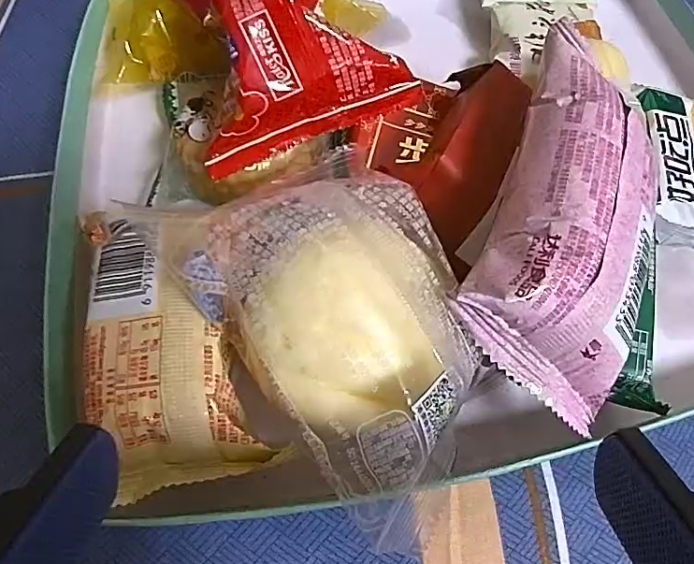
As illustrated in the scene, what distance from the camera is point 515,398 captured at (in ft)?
0.60

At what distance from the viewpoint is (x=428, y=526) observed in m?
0.17

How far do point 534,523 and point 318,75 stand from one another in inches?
6.19

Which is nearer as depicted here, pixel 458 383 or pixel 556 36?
pixel 458 383

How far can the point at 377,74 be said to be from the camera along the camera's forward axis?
17.3 cm

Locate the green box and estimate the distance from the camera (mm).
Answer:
[67, 199], 182 mm

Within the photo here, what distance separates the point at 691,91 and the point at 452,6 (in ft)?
0.43

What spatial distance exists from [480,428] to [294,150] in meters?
0.11

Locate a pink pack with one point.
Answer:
(567, 218)

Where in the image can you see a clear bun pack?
(342,321)

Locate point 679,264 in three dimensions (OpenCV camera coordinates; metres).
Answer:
(0.134, -0.006, 0.204)

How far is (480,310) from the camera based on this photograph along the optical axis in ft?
0.42

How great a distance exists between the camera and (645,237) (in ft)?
0.47

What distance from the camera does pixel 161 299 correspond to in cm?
14.7

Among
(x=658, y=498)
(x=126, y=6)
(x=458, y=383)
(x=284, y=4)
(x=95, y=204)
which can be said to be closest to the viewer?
(x=658, y=498)

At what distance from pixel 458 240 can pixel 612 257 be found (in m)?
0.06

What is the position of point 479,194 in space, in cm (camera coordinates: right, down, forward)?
(4.1, -2.7, 17.1)

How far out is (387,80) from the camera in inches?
6.94

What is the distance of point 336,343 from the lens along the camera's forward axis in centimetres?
13.1

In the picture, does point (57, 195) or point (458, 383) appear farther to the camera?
point (57, 195)

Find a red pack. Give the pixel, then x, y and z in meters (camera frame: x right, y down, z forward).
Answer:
[304,58], at (-0.013, -0.067, 0.164)
